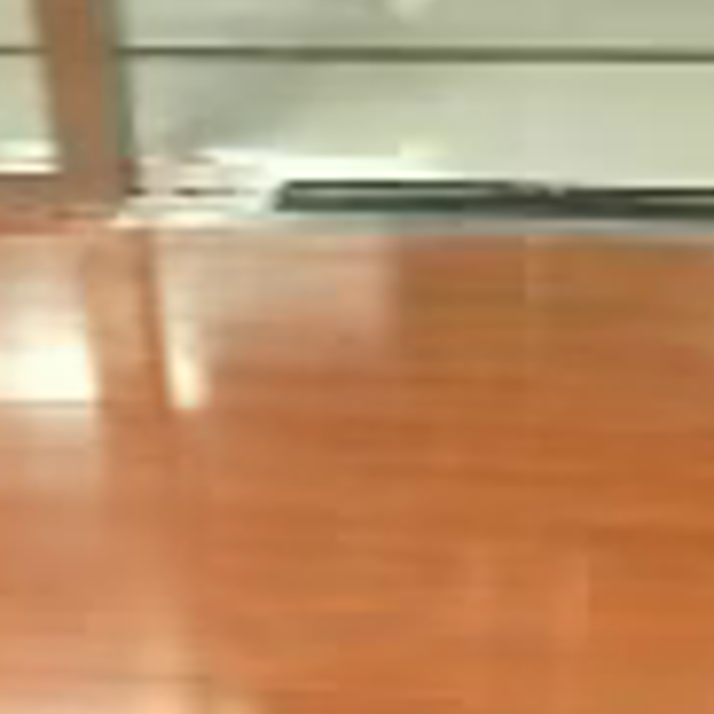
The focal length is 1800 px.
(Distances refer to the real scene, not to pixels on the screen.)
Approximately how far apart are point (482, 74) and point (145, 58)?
240 millimetres

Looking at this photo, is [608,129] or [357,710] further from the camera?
[608,129]

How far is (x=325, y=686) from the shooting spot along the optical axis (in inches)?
32.72

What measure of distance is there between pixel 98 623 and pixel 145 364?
0.248 m

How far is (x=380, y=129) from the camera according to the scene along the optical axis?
1.301 metres

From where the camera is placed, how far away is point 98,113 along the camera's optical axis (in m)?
1.316

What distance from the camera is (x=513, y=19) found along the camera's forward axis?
124.2 cm

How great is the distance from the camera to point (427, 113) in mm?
1288

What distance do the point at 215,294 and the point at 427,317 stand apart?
13.9 centimetres

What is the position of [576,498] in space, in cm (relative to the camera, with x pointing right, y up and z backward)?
(11.7, -7.5, -95.5)

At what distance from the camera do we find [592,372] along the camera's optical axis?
1065 millimetres

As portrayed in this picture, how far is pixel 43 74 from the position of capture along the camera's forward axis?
51.52 inches

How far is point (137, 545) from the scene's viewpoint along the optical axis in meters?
0.932

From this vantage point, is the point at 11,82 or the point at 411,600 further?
the point at 11,82

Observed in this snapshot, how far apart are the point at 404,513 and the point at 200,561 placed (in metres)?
0.112

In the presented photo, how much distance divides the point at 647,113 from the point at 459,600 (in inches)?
19.71

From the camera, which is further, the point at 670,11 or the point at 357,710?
the point at 670,11

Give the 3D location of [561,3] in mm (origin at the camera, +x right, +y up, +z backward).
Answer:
(135, 232, -1230)

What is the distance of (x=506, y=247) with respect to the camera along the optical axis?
120.4 centimetres

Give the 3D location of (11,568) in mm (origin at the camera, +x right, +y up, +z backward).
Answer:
(-177, -108, -916)

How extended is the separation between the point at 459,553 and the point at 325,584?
7.2cm
